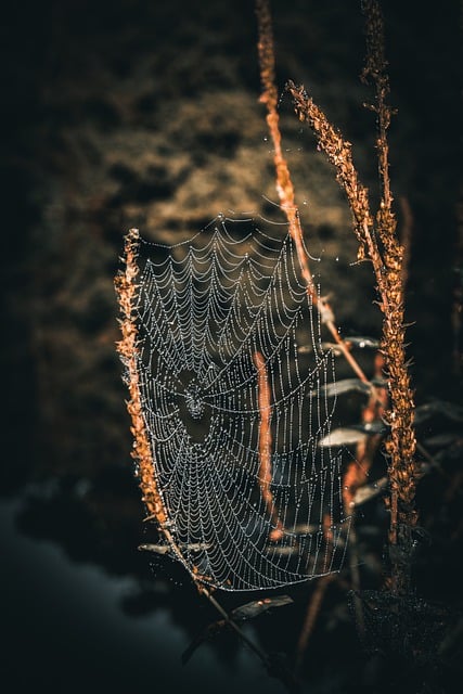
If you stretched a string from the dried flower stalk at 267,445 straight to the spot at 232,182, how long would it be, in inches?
9.0in
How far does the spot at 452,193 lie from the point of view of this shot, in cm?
65.6cm
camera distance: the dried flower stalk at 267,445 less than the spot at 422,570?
nope
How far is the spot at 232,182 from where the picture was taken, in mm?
656mm
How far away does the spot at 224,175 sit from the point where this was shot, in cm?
65.8cm
